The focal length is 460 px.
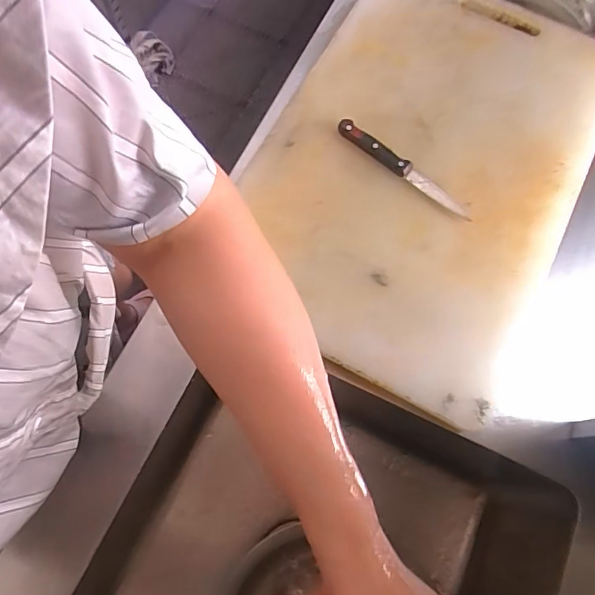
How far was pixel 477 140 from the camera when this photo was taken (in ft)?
1.832

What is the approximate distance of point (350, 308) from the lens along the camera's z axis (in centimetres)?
47.6

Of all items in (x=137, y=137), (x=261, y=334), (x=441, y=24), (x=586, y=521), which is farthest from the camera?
(x=441, y=24)

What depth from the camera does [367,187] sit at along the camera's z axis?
52.1 cm

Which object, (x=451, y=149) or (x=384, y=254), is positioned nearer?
(x=384, y=254)

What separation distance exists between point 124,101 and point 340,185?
367mm

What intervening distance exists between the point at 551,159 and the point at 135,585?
2.382ft

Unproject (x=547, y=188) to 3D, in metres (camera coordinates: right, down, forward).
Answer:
(0.286, -0.123, 0.548)

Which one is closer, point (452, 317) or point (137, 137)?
point (137, 137)

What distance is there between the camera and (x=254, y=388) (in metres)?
0.249

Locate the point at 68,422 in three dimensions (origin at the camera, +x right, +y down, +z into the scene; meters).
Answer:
(-0.146, 0.079, 0.285)

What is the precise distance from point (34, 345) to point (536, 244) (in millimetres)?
512

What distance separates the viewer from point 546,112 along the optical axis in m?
0.574

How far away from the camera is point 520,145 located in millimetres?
558

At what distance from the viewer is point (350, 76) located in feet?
1.926

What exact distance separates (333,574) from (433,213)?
0.388 m

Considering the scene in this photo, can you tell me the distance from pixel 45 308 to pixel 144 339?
0.998 feet

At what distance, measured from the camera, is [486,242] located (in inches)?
20.20

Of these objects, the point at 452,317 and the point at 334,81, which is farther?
the point at 334,81

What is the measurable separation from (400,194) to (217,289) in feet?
1.098

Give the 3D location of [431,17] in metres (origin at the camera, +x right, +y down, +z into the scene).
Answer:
(0.173, -0.361, 0.625)

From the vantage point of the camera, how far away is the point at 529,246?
52.6 centimetres

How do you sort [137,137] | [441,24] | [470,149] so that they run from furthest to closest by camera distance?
[441,24]
[470,149]
[137,137]
